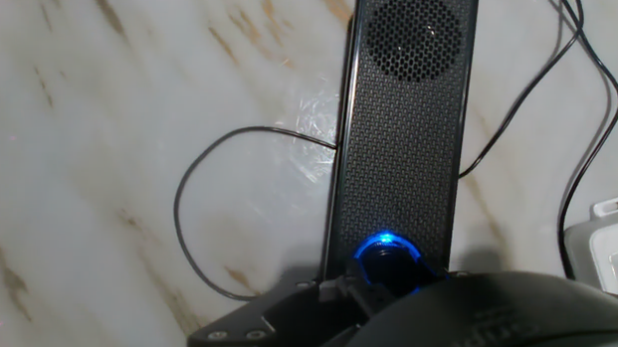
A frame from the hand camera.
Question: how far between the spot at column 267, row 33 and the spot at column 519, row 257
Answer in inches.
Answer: Approximately 8.2 in

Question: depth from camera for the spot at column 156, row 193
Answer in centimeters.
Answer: Approximately 28.2 cm

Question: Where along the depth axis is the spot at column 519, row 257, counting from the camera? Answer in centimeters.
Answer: Approximately 27.3 cm

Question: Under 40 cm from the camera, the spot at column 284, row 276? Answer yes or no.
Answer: Yes

